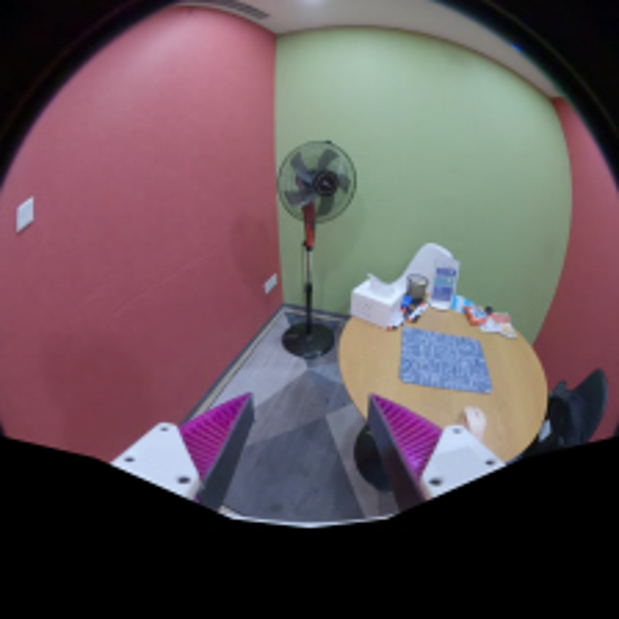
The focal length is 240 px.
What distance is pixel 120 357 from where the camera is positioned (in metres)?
0.741

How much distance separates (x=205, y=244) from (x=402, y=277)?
3.905ft

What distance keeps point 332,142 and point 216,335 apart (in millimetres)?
1459

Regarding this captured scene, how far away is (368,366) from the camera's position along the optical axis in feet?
2.116

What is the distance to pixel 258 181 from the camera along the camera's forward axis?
55.68 inches

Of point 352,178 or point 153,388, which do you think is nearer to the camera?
point 153,388

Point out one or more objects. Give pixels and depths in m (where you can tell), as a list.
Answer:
- white box (374, 299): 0.762 m
- round wooden table (388, 377): 0.607 m
- black pedestal fan (316, 194): 1.121 m
- dark chair (578, 410)
- blue patterned mat (443, 357): 0.646 m

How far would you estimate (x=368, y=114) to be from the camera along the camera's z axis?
1.144 meters

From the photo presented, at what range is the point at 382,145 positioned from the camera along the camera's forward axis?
1.238 meters

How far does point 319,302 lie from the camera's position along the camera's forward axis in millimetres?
2053

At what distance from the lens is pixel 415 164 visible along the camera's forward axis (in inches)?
48.51

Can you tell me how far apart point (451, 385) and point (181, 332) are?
1.167 m

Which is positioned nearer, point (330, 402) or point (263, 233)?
point (330, 402)

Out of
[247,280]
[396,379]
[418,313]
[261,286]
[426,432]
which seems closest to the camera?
[426,432]

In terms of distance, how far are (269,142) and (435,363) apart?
1.655m

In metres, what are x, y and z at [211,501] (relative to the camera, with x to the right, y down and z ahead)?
(-0.040, 0.078, 0.066)

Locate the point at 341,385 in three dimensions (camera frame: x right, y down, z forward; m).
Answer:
(0.198, 0.484, 1.469)

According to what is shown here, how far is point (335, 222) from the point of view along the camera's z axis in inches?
64.83
